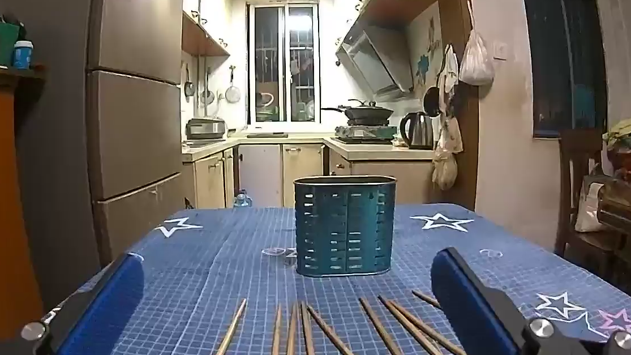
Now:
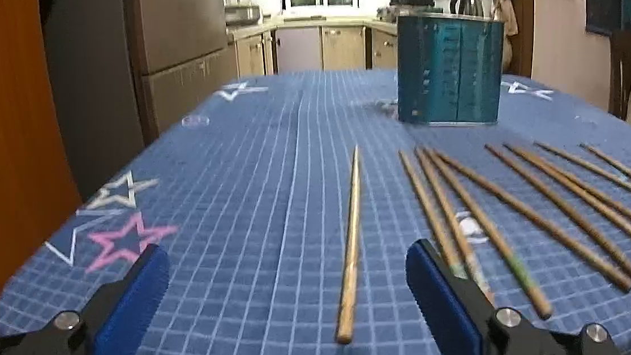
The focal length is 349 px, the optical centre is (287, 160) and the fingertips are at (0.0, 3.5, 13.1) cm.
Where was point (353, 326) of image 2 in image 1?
out of view
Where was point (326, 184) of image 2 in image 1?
[209, 331]
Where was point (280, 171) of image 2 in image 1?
[180, 316]
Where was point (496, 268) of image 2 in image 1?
out of view
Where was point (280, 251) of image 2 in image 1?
out of view
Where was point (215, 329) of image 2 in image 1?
out of view
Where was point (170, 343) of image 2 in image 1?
out of view
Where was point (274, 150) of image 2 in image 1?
[182, 297]
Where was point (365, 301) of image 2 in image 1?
out of view
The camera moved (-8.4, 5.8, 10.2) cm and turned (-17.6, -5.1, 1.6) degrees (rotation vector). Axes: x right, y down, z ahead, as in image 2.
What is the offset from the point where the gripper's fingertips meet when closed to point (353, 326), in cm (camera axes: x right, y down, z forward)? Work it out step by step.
Same point in image 1: out of view, so can't triangulate
Depth by eye ≈ 15.4 cm
Right of the camera ≈ 3.2 cm
Down from the camera ≈ 8.1 cm
From the fingertips = (right, down, depth) − fingertips = (3.2, 8.1, 15.4) − (0.0, 3.5, 13.1) = (3.2, 4.6, 2.3) cm
Between the fingers? no
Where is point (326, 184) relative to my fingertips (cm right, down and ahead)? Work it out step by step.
Same point in image 1: (209, 331)
Lens distortion: too large to triangulate
Depth by eye ≈ 29.3 cm
Right of the camera = (x − centre x) × depth ÷ focal length = (326 − 287) × 29.3 ÷ 349 = 3.3 cm
Down from the camera = (y − centre y) × depth ÷ focal length = (184 − 160) × 29.3 ÷ 349 = 2.0 cm
From the fingertips = (right, down, depth) − fingertips = (3.3, 2.0, 29.3) − (0.0, 3.5, 13.1) = (3.3, -1.5, 16.2) cm
Between the fingers? no
